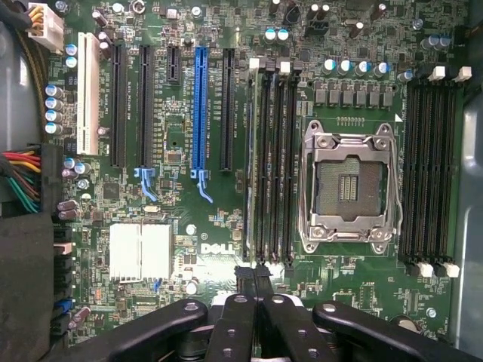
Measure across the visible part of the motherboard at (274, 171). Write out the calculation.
True size: about 30.3 cm
Edges: (63, 171), (458, 171)
Apparent size = 458 - 63 = 395 px
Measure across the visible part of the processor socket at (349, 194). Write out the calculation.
True size: about 8.3 cm
Edges: (349, 241), (351, 134)
Apparent size = sqrt((351 - 349)^2 + (241 - 134)^2) = 107 px
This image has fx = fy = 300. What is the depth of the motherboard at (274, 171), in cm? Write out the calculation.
Distance = focal length * true size / apparent size = 300 * 30.3 / 395 = 23.0 cm
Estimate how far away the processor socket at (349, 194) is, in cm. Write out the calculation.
Distance = focal length * true size / apparent size = 300 * 8.3 / 107 = 23.3 cm
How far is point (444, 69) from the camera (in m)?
0.213
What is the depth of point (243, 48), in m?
0.225
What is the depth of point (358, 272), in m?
0.236
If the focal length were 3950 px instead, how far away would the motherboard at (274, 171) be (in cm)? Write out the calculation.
Distance = focal length * true size / apparent size = 3950 * 30.3 / 395 = 303.0 cm
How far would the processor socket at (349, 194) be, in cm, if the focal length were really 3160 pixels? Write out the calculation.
Distance = focal length * true size / apparent size = 3160 * 8.3 / 107 = 245.1 cm
